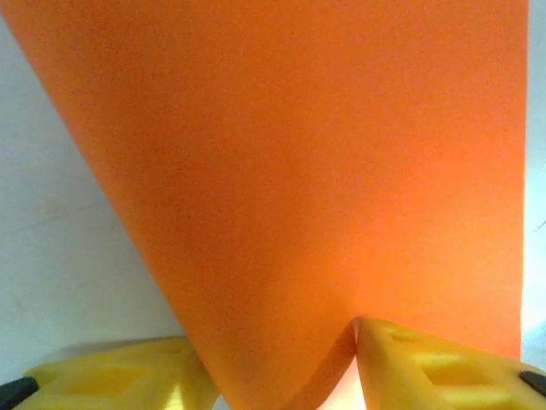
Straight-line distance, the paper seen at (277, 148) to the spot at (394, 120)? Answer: About 26 millimeters apart.
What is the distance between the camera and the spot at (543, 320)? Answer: Approximately 122 millimeters.
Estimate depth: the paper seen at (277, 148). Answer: Depth: 70 millimeters.
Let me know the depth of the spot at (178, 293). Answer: Maybe 76 millimeters.
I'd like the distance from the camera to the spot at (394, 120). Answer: It's roughly 76 millimeters from the lens.
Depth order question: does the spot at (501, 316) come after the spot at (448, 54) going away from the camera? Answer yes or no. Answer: yes
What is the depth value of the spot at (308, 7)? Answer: The camera is 62 millimeters from the spot at (308, 7).
